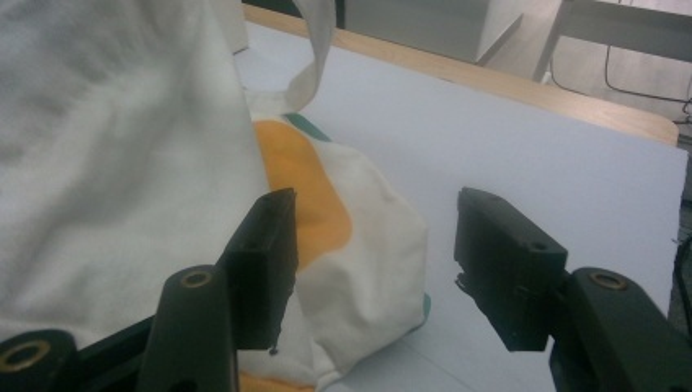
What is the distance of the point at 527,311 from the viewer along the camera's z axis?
0.232 feet

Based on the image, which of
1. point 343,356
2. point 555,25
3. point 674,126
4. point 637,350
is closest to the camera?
point 637,350

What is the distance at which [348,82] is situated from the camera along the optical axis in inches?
16.73

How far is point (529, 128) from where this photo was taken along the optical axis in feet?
1.15

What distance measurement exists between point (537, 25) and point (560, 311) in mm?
2486

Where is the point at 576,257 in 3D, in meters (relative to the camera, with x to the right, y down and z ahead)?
(0.158, 0.042, 0.240)

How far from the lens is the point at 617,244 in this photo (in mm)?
247

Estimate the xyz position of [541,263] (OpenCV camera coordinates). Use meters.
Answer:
(0.038, 0.013, 0.069)

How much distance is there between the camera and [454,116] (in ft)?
1.21

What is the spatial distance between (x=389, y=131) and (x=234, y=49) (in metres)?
0.26

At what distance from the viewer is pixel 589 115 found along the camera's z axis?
0.40m

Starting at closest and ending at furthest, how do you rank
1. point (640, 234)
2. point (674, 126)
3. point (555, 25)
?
point (640, 234) < point (674, 126) < point (555, 25)

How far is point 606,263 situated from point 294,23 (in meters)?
0.54

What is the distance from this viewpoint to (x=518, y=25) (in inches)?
80.52

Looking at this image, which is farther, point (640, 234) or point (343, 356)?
point (640, 234)

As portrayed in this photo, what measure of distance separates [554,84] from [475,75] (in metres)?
1.40

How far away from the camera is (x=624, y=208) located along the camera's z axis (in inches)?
10.64

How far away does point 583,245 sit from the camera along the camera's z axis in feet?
0.81

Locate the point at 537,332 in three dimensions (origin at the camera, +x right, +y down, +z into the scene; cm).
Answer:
(3.9, 2.8, 7.1)

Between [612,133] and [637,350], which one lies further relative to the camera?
[612,133]

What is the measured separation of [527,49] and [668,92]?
0.63 meters

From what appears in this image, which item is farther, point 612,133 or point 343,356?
point 612,133

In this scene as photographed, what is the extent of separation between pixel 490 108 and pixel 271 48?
30.2 centimetres
